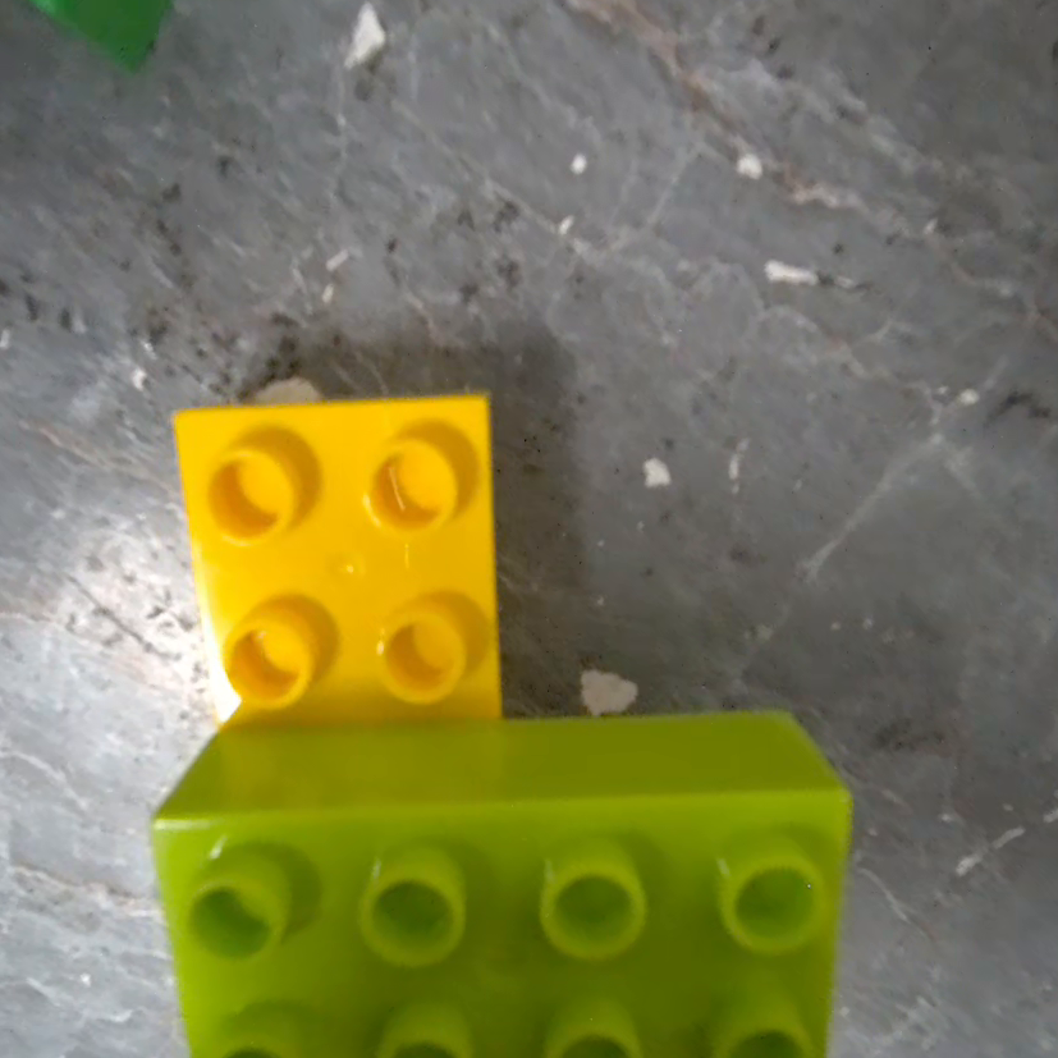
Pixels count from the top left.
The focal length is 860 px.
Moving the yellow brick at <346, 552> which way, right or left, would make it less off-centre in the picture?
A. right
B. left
A
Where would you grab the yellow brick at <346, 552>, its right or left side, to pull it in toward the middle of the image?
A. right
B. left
A
